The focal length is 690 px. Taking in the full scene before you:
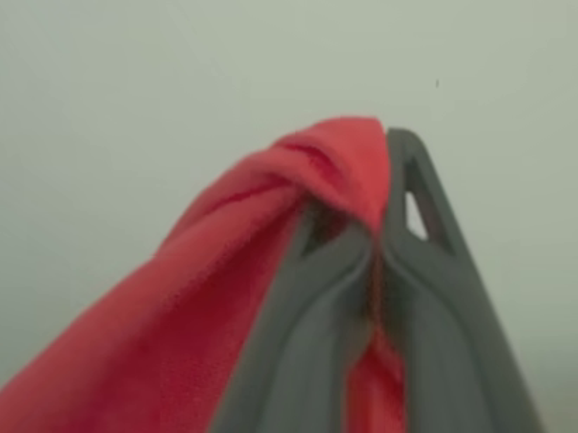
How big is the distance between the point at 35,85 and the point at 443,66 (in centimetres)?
35.9

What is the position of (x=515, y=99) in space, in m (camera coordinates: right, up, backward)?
(0.216, 0.111, -0.641)

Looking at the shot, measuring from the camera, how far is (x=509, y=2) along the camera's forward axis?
59.5 cm

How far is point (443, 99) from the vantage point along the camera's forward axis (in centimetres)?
63.8

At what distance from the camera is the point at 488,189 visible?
68.1 cm

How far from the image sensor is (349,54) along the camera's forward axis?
0.614 meters

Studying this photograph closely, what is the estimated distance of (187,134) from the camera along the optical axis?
64.4cm

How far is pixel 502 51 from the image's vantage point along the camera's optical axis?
0.618 meters

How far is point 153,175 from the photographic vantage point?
0.664 meters

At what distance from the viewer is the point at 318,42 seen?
60.7 cm

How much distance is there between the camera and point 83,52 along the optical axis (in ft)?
1.950

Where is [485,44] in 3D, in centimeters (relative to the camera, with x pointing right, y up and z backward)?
(18.1, 15.7, -61.4)

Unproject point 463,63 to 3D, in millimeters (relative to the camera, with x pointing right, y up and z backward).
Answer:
(162, 140, -622)

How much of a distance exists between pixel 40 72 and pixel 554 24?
1.498ft

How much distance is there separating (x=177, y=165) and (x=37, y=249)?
15.7 centimetres
